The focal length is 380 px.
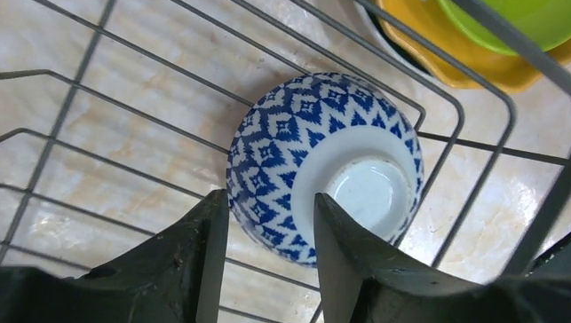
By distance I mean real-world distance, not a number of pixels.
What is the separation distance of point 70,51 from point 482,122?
0.930 feet

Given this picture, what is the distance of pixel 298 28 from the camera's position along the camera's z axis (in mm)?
233

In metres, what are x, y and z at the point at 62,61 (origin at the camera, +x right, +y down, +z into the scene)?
(-0.120, -0.054, 0.198)

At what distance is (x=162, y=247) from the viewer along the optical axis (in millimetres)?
90

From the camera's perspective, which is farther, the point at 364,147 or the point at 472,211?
the point at 472,211

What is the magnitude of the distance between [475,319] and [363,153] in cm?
14.2

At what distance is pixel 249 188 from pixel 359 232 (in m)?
0.10

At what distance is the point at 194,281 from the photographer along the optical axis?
0.270ft

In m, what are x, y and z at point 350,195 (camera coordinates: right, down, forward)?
(0.030, 0.016, 0.181)

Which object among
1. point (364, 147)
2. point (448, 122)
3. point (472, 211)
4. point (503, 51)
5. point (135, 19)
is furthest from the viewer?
point (472, 211)

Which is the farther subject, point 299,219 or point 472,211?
point 472,211

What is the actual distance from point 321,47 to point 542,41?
135 millimetres

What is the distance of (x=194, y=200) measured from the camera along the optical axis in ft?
0.79

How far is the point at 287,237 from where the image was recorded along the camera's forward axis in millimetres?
195

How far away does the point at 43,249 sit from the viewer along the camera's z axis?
0.22 meters

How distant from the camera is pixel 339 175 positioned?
17.5cm

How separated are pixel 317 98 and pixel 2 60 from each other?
164mm

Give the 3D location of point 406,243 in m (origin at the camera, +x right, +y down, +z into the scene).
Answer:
(0.093, 0.064, 0.302)

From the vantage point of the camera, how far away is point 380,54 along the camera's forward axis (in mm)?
226

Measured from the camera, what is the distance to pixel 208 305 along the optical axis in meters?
0.10

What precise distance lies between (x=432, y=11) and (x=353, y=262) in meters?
0.19

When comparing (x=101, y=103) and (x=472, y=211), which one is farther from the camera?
(x=472, y=211)

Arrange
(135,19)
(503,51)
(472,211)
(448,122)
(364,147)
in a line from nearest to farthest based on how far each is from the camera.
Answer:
1. (364,147)
2. (135,19)
3. (503,51)
4. (448,122)
5. (472,211)
